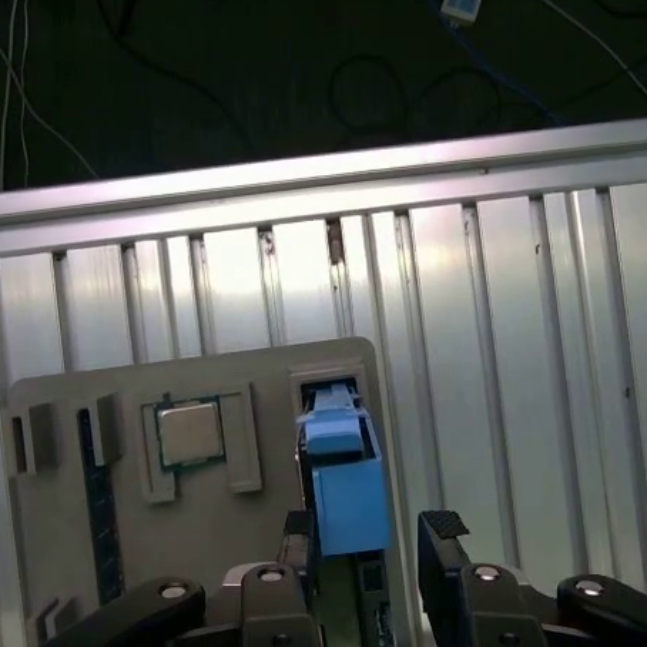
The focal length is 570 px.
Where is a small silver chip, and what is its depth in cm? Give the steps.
Location: (188, 426)
Opposite edges: (158, 438), (220, 429)
Span in pixels = sqrt((220 - 158)**2 + (438 - 429)**2) = 63 px
True span ~ 3.3 cm
Depth = focal length * true span / span in pixels = 570 * 3.3 / 63 = 29.9 cm
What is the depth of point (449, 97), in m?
1.180
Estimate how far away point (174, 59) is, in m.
1.167
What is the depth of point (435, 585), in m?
0.127
